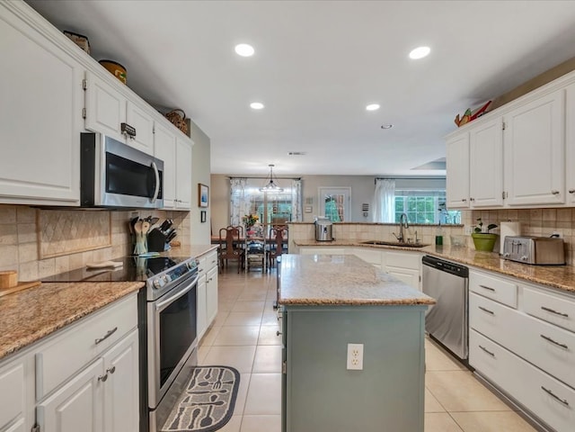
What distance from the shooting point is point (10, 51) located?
1139 millimetres

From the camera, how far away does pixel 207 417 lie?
5.89ft

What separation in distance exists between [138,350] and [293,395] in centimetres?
88

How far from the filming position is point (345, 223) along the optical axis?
14.3 ft

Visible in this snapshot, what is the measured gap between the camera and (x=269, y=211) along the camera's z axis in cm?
823

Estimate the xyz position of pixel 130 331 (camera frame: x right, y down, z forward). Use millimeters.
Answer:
(-809, 596, 1446)

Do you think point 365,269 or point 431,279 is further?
point 431,279

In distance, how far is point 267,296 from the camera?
4.30 metres

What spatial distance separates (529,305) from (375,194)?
260 inches

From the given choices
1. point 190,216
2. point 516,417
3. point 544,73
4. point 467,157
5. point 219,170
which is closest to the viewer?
point 516,417

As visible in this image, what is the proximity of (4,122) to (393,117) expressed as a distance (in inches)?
130

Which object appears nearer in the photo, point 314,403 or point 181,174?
point 314,403

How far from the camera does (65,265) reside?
5.90 ft

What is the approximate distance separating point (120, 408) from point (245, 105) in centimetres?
263

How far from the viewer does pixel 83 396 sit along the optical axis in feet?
3.59

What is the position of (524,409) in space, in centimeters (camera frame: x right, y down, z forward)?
(153, 125, 181)

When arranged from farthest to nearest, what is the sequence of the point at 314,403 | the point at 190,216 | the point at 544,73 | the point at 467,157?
the point at 190,216 > the point at 467,157 > the point at 544,73 > the point at 314,403

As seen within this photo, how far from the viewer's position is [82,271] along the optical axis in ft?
5.99

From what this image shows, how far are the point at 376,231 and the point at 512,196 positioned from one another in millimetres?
2023

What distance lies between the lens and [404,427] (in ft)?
4.27

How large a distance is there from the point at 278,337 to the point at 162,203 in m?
1.74

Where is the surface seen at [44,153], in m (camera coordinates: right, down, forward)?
(-1.10, -0.28, 1.27)

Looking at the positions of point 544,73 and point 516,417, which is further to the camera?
point 544,73
